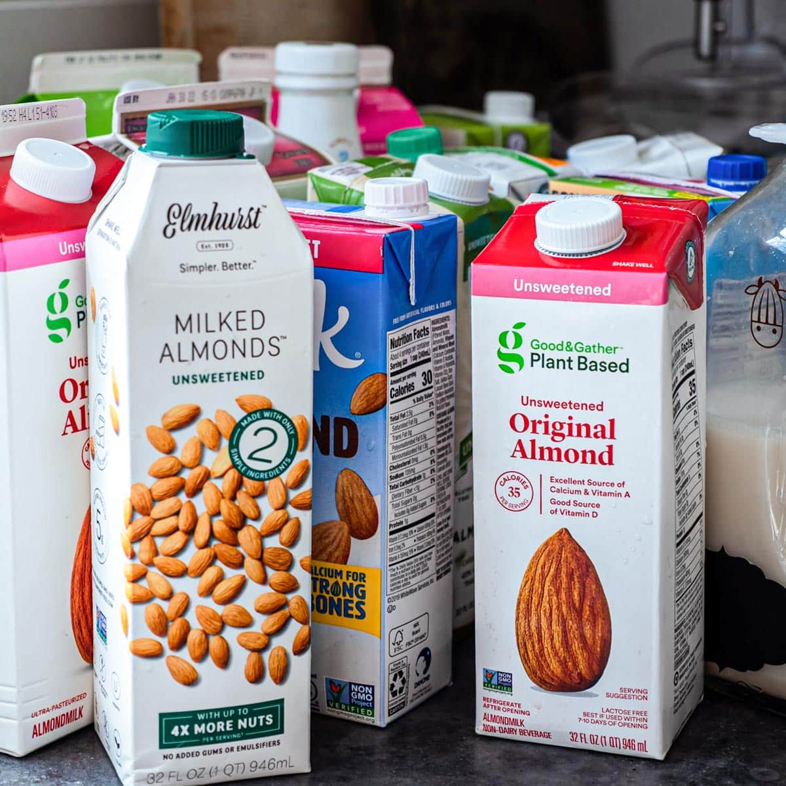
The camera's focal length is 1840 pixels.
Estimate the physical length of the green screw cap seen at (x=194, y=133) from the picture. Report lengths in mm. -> It measures roughly 32 millimetres.
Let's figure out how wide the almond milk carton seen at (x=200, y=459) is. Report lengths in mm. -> Roughly 75 millimetres.
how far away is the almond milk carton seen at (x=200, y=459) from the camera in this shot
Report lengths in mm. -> 633 millimetres, roughly.
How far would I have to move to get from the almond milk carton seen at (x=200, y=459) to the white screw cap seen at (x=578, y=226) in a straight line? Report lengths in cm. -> Just about 15.4 centimetres.
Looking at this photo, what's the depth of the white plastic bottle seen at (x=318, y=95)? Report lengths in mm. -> Roughly 872 millimetres from the viewpoint.
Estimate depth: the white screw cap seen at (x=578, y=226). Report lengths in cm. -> The white screw cap seen at (x=578, y=226) sits about 64.1 centimetres away.
